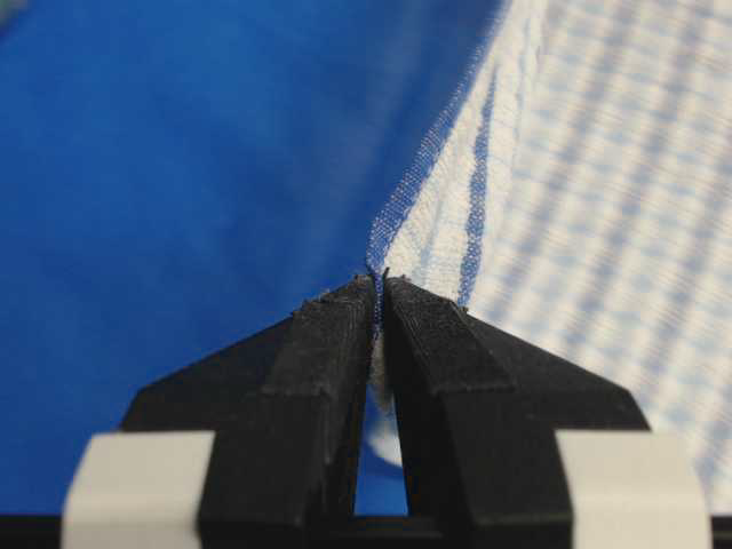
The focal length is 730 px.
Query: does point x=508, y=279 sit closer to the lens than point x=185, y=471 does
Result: No
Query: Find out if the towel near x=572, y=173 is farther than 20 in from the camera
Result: No
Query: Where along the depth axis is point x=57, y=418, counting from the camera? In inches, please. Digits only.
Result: 9.2
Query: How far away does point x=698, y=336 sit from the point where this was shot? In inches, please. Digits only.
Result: 9.2
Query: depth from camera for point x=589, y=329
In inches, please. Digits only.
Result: 9.3
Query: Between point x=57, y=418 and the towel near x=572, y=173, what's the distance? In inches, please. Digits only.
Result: 7.6
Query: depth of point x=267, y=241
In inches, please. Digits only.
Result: 10.0
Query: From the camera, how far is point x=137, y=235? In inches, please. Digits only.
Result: 10.2
